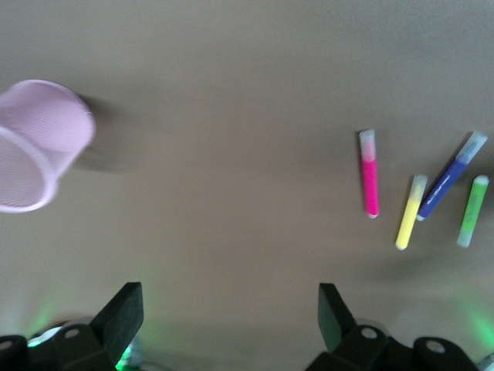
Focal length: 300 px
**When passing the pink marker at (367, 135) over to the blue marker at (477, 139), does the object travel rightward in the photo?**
Yes

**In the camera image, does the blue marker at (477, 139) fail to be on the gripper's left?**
Yes

